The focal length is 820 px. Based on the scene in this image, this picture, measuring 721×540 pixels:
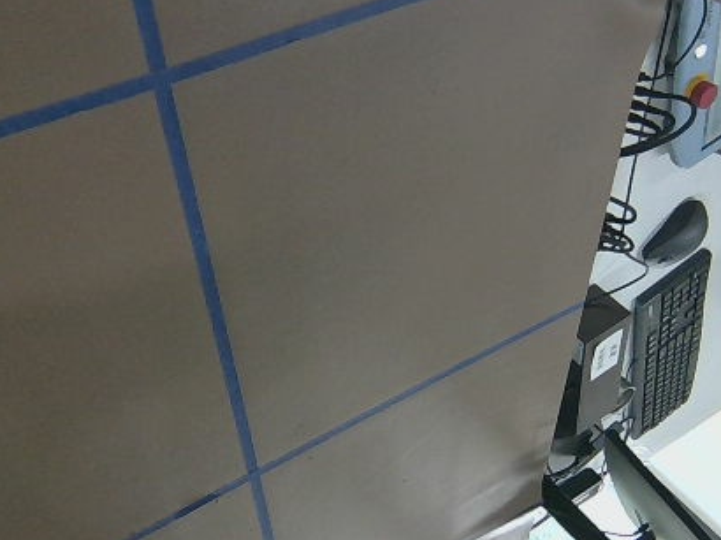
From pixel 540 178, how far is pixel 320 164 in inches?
9.07

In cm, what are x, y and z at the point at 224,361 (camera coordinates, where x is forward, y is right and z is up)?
(61.5, -10.2, -6.9)

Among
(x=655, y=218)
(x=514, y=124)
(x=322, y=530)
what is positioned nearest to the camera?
(x=514, y=124)

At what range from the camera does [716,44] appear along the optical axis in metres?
0.863

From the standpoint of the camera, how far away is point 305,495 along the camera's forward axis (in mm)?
790

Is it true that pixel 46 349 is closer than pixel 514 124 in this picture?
Yes

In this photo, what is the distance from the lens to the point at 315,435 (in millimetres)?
738

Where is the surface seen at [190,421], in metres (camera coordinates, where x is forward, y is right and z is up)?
(0.633, -0.132, -0.118)

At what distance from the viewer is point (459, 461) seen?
3.060 feet

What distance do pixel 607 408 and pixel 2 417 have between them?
0.910 metres

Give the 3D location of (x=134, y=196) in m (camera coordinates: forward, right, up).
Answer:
(0.489, -0.133, 0.043)

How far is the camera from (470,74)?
58.1 cm

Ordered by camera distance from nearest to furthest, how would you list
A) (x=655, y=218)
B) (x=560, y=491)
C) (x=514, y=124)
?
1. (x=514, y=124)
2. (x=655, y=218)
3. (x=560, y=491)

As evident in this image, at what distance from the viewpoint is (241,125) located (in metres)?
0.502

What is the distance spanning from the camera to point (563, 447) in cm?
121.4

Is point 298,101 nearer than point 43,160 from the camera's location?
No

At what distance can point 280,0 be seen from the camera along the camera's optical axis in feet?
1.537

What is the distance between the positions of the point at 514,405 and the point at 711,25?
0.451m

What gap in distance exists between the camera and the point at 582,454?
1285mm

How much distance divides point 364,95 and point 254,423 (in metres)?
0.293

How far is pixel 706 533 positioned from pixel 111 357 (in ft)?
2.514

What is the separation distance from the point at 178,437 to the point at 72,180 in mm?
251

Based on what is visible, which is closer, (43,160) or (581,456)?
(43,160)
